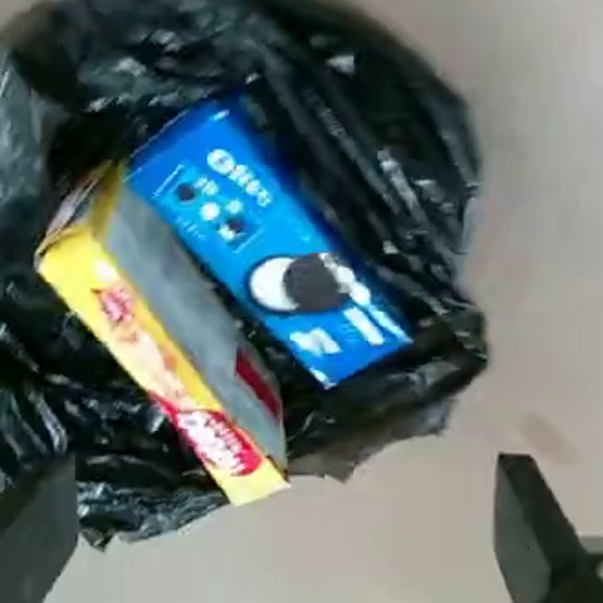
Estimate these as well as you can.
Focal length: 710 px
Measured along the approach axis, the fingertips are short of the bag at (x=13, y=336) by 0.294 metres.
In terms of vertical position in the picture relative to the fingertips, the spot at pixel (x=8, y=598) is further down.
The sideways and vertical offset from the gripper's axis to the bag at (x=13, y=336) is 0.200 metres to the left and 0.054 metres down.
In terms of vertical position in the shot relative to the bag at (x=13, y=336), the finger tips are further down.
